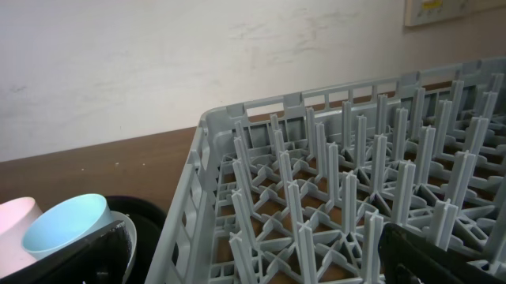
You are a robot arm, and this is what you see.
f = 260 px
Query: Along the approach vector, what's the offset from the TCP to the blue cup at (81, 214)?
[A] 6.0 inches [B] 8.8 inches [C] 4.1 inches
Result: [A] 6.0 inches
Query: Along the approach vector, what's the offset from the TCP to the small pink cup at (20, 210)?
[A] 11.4 inches [B] 6.5 inches
Result: [B] 6.5 inches
Query: What is the lateral distance, with direction, from the gripper tips to the blue cup at (81, 214)?
[A] 7.5 inches right [B] 7.5 inches left
Result: [B] 7.5 inches left
Query: Give the horizontal offset in the image from the fingertips to the small pink cup at (20, 210).
[A] 10.7 inches left [B] 10.7 inches right
Result: [A] 10.7 inches left
